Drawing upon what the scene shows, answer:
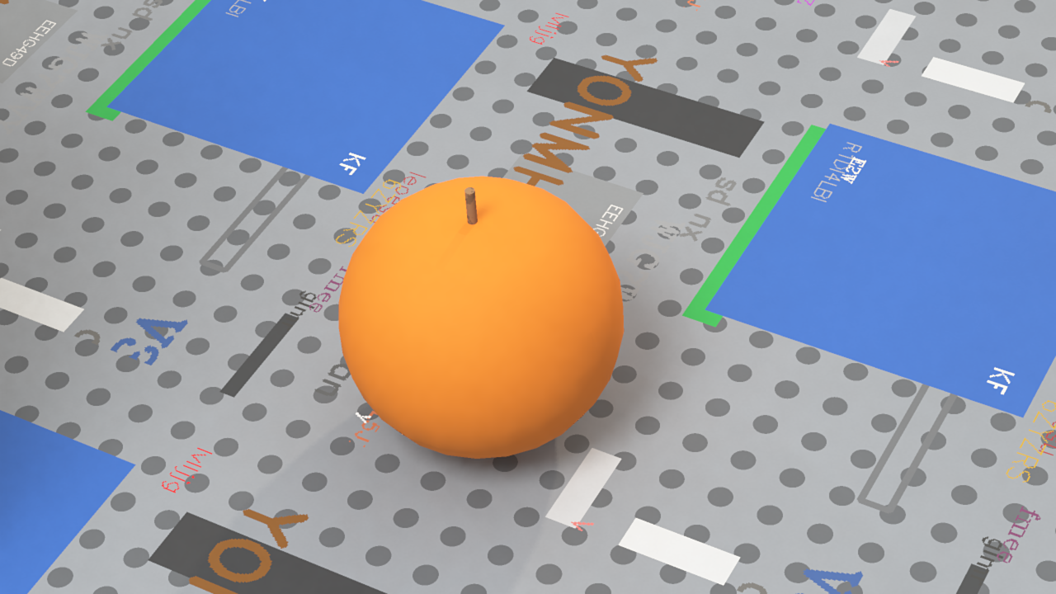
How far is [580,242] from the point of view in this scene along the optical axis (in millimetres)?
602

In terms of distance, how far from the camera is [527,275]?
1.931ft

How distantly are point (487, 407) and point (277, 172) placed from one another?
0.495ft

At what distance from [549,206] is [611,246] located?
3.15 inches

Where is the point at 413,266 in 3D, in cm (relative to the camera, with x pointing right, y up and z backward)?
(-2.8, 0.7, -59.1)

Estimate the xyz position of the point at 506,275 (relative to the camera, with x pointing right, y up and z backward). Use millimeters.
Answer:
(-5, 5, -587)

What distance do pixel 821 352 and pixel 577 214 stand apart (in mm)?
84

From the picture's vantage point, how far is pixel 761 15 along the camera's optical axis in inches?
29.65

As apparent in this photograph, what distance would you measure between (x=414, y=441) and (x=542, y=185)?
11.7 centimetres

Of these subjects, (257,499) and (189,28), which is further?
(189,28)

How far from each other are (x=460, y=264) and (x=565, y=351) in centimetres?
3.3

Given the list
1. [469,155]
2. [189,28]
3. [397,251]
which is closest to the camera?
[397,251]

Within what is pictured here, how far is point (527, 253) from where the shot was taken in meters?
0.591

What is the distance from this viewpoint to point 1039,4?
2.460 feet

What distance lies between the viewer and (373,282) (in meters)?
0.597

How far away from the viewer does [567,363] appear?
593 millimetres

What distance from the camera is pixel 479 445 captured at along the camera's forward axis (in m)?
0.603

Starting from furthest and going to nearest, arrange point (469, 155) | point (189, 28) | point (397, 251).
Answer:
point (189, 28) → point (469, 155) → point (397, 251)

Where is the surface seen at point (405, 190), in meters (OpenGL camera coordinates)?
(-0.035, 0.031, -0.704)

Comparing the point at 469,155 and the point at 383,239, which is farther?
the point at 469,155

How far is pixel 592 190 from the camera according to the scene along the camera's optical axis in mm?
700

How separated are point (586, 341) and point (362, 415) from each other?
78mm
